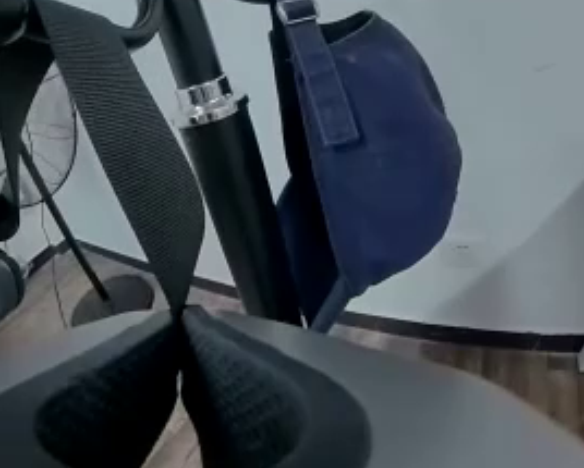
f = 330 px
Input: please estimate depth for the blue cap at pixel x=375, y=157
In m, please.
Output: It's 0.195 metres away.
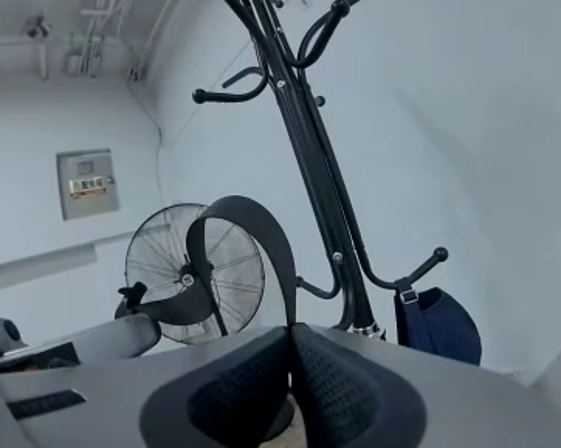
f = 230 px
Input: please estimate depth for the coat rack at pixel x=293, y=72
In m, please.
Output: It's 0.308 metres away.
